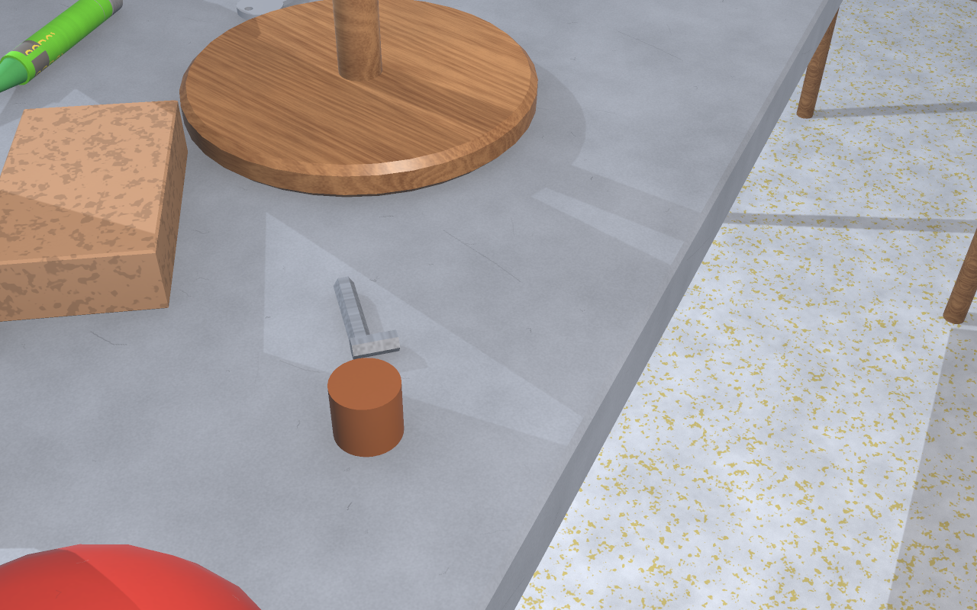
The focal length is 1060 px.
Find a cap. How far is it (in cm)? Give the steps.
Location: (366, 406)
Opposite edges: (363, 358), (368, 456)
Span in the image = √((368 − 363)² + (456 − 358)²) = 98 px
Real span ≈ 2.7 cm
Distance = focal length × real span / span in the image = 1060 × 2.7 / 98 = 29.2 cm
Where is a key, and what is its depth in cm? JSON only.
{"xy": [259, 7], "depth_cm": 49.7}
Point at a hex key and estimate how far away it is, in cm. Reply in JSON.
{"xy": [359, 324], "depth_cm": 32.5}
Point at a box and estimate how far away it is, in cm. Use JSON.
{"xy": [91, 210], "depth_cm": 33.8}
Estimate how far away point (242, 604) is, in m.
0.19
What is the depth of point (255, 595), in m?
0.26
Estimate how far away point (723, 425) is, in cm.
128.1
